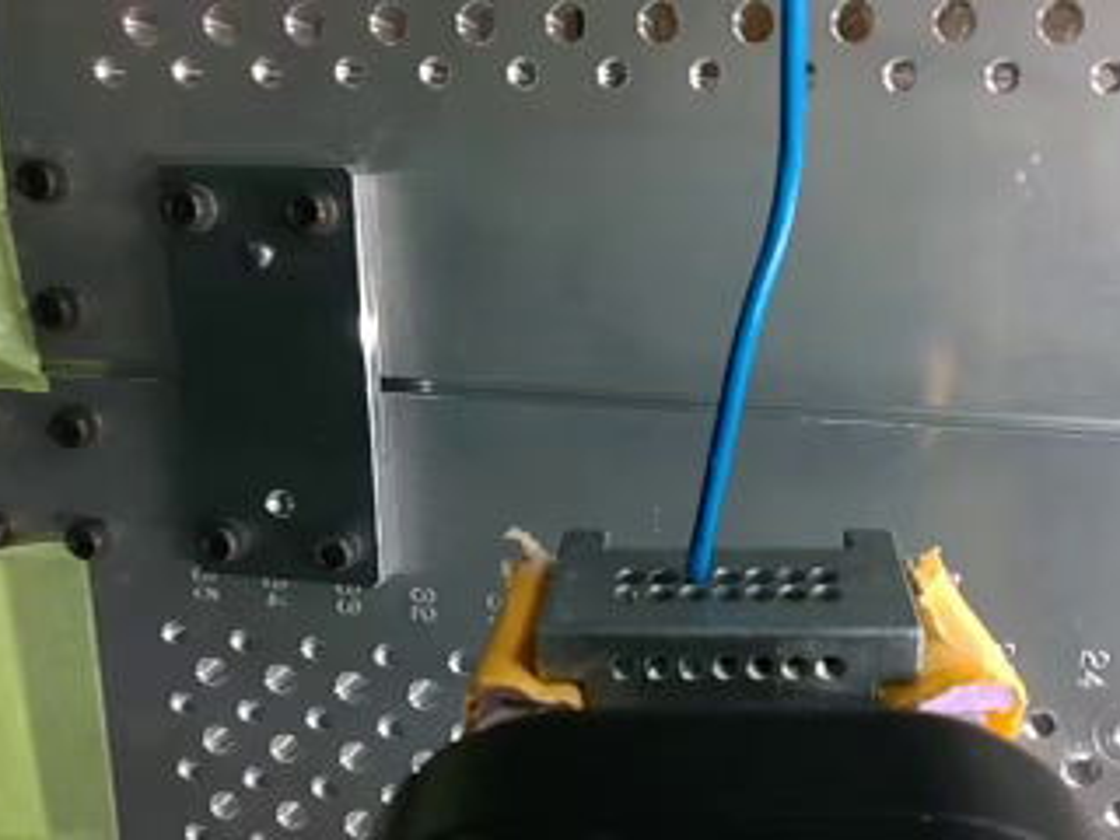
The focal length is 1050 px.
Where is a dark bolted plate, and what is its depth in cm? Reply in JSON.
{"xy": [264, 369], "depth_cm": 25.1}
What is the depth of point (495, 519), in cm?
25.4
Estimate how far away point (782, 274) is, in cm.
22.7
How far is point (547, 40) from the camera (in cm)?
22.4
